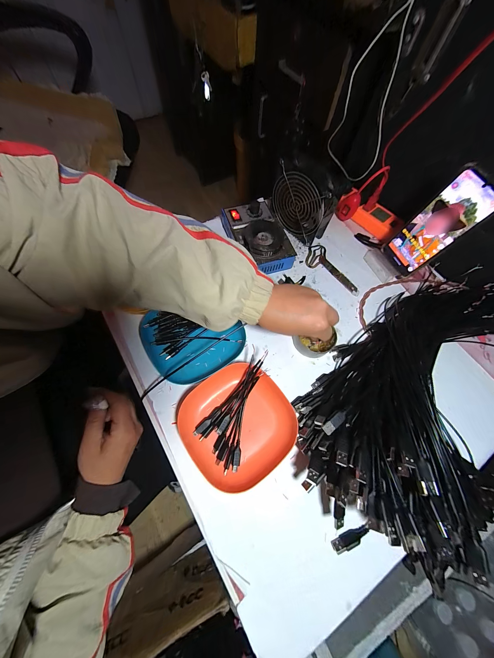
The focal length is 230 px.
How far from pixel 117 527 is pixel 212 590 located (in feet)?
0.802

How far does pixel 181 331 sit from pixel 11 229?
21.5 centimetres

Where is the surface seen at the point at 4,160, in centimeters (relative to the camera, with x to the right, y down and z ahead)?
(-19.4, -13.5, 18.3)

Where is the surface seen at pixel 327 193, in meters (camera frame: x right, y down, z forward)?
(0.129, -0.218, 0.367)

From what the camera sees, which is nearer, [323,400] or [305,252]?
[323,400]

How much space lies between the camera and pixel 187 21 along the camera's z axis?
2.437 feet

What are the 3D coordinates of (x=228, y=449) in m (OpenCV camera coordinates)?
(-0.024, 0.161, 0.305)

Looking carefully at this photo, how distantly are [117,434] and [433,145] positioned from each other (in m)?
0.648

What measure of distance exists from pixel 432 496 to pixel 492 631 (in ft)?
1.885

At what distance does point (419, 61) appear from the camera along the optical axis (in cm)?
35.4

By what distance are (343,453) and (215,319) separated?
0.706ft

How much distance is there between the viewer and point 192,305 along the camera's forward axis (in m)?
0.245

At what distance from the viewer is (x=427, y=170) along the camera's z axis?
0.401 meters

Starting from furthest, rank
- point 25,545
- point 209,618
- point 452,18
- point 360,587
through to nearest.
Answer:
1. point 209,618
2. point 452,18
3. point 360,587
4. point 25,545

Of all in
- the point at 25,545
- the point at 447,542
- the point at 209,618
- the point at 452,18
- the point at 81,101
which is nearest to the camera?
the point at 25,545

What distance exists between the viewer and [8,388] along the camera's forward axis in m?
0.207

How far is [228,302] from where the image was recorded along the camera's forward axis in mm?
246

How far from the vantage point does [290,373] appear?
362 mm

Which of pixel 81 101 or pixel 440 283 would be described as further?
pixel 81 101

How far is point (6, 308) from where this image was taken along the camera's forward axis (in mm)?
215

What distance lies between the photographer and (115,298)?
0.846ft

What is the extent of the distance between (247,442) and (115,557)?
19.7cm

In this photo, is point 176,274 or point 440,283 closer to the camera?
point 176,274
